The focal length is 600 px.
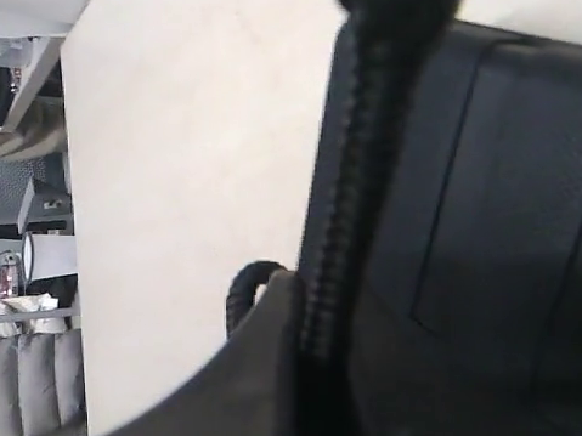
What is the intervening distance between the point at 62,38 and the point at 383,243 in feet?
2.132

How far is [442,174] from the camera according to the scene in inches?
5.80

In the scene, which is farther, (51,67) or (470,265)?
(51,67)

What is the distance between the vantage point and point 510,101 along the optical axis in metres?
0.129

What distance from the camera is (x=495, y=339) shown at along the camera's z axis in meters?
0.145

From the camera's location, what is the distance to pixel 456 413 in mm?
68

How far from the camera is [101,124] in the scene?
57.0 centimetres

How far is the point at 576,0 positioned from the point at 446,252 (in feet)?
0.320

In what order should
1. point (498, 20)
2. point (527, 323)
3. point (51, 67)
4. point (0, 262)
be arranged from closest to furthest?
point (527, 323), point (498, 20), point (51, 67), point (0, 262)

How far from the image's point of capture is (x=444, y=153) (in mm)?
146

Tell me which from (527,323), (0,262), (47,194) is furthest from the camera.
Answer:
(0,262)

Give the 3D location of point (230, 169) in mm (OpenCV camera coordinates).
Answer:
(-38, -30, 370)

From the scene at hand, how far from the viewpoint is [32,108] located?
992 mm

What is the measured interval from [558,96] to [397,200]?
5.2cm

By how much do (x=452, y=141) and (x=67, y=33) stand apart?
594 mm

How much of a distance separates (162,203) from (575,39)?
336 millimetres

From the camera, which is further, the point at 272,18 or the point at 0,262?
the point at 0,262

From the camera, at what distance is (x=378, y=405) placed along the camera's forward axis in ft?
0.232

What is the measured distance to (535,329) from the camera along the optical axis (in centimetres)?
13.6

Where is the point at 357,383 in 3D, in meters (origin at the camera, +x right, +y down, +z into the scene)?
(0.008, 0.021, 0.077)

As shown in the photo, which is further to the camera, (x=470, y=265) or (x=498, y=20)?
(x=498, y=20)

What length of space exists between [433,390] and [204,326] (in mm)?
347

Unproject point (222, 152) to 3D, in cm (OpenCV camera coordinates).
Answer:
(-4.3, -4.2, 37.8)
